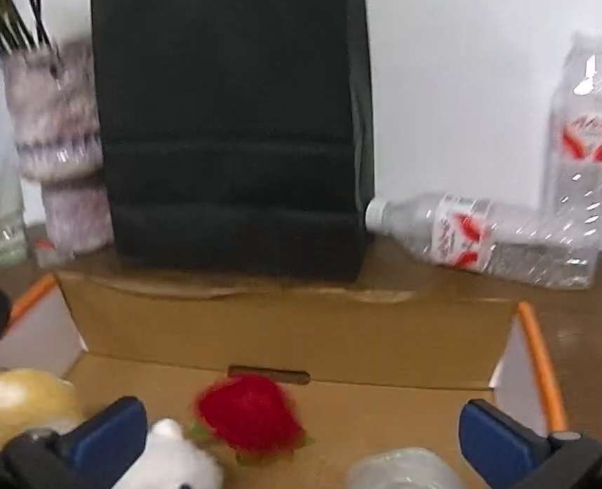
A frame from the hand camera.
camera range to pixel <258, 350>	356mm.
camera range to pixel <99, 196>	569mm.
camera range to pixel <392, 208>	513mm.
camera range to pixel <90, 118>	521mm.
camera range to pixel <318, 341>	340mm.
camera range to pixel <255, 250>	496mm.
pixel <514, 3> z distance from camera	441mm.
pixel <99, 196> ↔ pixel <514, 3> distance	490mm.
